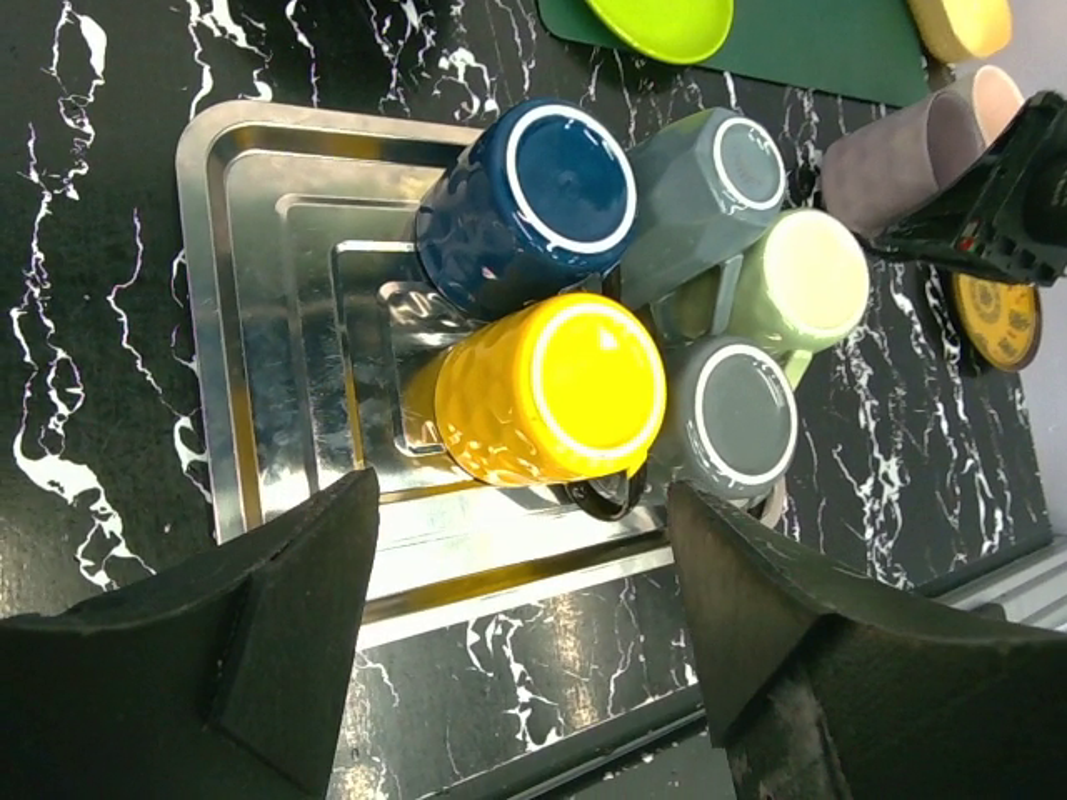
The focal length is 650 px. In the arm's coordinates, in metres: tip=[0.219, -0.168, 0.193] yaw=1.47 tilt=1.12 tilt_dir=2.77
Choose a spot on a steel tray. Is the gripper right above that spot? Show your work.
Steel tray: pixel (317, 315)
Spot straight below the gripper: (339, 506)
Error right in the image ≈ -0.017 m
Error up in the image ≈ 0.090 m
Image right, in the arm's axes = (cos(yaw), sin(yaw)) = (cos(1.47), sin(1.47)) = (0.101, 0.995)
Image up, in the arm's axes = (-sin(yaw), cos(yaw)) = (-0.995, 0.101)
Move = error right × image right + error up × image up = -0.017 × (0.101, 0.995) + 0.090 × (-0.995, 0.101) = (-0.091, -0.008) m
New position = tip + move = (0.219, -0.168) + (-0.091, -0.008) = (0.128, -0.176) m
Length of the move = √((-0.091)² + (-0.008)²) = 0.091 m
Lined up (within 0.02 m)? 0.091 ≥ 0.02, so no
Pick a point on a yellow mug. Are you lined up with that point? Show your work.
Yellow mug: pixel (551, 395)
Spot straight below the gripper: (339, 506)
Error right in the image ≈ 0.064 m
Error up in the image ≈ 0.046 m
Image right, in the arm's axes = (cos(yaw), sin(yaw)) = (cos(1.47), sin(1.47)) = (0.101, 0.995)
Image up, in the arm's axes = (-sin(yaw), cos(yaw)) = (-0.995, 0.101)
Move = error right × image right + error up × image up = 0.064 × (0.101, 0.995) + 0.046 × (-0.995, 0.101) = (-0.039, 0.068) m
New position = tip + move = (0.219, -0.168) + (-0.039, 0.068) = (0.180, -0.100) m
Length of the move = √((-0.039)² + 0.068²) = 0.078 m
Lined up (within 0.02 m)? 0.078 ≥ 0.02, so no
